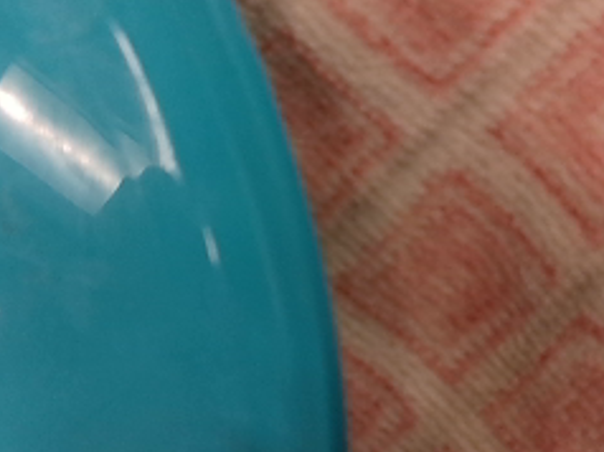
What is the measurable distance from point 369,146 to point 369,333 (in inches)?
0.84

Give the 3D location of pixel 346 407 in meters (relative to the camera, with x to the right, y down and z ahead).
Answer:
(0.005, 0.021, 0.091)

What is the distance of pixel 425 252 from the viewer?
0.274 feet

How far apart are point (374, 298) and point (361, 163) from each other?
15 mm

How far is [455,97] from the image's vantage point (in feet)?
0.258

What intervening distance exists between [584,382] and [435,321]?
0.016 meters

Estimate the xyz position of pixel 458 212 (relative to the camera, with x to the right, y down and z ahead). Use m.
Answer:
(0.016, -0.001, 0.082)

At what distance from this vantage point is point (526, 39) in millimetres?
76

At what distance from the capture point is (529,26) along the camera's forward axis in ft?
0.248

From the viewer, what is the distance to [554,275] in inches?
3.11

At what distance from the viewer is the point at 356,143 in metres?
0.082

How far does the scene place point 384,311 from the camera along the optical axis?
0.283ft

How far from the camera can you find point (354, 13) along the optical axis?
80mm

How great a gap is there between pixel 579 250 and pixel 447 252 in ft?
0.043

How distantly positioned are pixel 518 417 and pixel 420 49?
40mm

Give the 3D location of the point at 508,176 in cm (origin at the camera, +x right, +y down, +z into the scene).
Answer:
(2.1, -0.5, 8.0)

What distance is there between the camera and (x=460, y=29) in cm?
7.7

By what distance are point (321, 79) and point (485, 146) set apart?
0.060 feet
